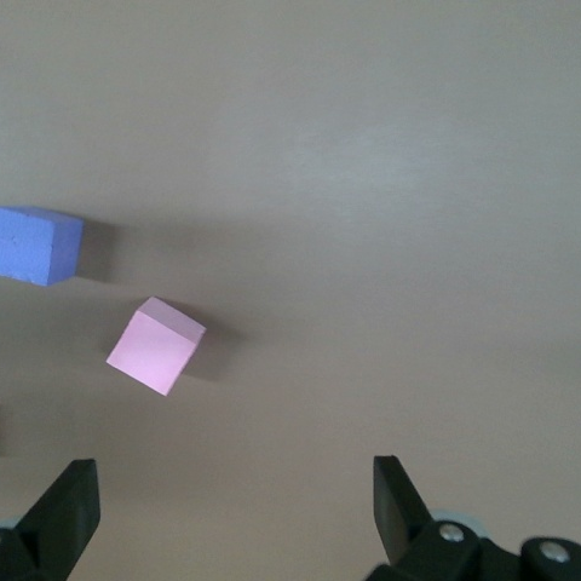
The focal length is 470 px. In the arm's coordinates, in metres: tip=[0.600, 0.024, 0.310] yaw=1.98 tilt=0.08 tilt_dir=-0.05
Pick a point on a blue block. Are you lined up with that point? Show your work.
Blue block: at (32, 247)
Going straight down, the gripper lands at: (265, 293)
Gap right in the image ≈ -0.197 m
Gap up in the image ≈ 0.054 m
Image right, in the arm's axes = (cos(yaw), sin(yaw)) = (cos(1.98), sin(1.98)) = (-0.398, 0.917)
Image up, in the arm's axes = (-sin(yaw), cos(yaw)) = (-0.917, -0.398)
Move = gap right · image right + gap up · image up = -0.197 · (-0.398, 0.917) + 0.054 · (-0.917, -0.398) = (0.029, -0.202) m
Goal = tip + move = (0.600, 0.024) + (0.029, -0.202) = (0.629, -0.178) m
Distance to move = √(0.029² + (-0.202)²) = 0.204 m
Lined up (within 0.02 m)? 0.204 ≥ 0.02, so no
